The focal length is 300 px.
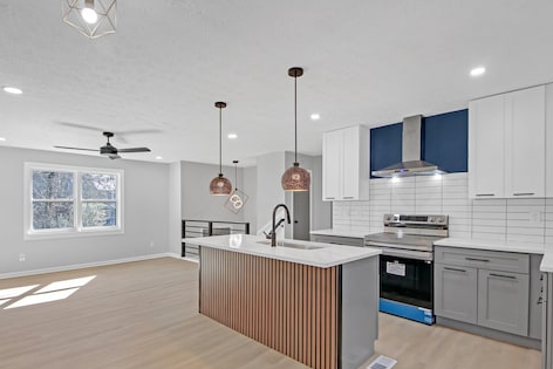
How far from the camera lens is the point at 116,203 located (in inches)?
277

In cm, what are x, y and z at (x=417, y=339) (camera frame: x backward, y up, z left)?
(-298, -156, -141)

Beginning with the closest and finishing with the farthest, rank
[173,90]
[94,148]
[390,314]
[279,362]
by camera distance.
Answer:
[279,362] → [173,90] → [390,314] → [94,148]

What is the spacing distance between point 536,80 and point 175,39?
323cm

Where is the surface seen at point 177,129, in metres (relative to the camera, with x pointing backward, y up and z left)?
(-4.55, 0.82, 1.51)

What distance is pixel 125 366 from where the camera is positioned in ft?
7.94

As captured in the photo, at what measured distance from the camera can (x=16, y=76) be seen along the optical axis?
2644mm

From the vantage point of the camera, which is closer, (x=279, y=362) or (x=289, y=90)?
(x=279, y=362)

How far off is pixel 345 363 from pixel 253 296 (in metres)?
1.06

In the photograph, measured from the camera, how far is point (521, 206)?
3.35 meters

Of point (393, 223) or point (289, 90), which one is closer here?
point (289, 90)

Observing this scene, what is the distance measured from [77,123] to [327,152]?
11.9 feet

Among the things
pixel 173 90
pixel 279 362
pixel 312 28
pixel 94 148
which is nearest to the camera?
pixel 312 28

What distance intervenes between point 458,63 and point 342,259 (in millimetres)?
1878

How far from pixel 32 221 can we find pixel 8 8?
5498 mm

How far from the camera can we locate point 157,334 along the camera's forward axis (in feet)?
10.0

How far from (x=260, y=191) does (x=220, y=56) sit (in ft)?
15.1

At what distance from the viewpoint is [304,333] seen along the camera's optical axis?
251 centimetres

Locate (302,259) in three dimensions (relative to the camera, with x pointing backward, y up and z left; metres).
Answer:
(-2.27, -0.58, -0.20)

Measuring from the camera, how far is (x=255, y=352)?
2.70 meters

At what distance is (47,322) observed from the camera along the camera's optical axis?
3.31 metres

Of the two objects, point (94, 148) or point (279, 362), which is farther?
point (94, 148)

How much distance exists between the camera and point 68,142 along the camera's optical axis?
524 cm
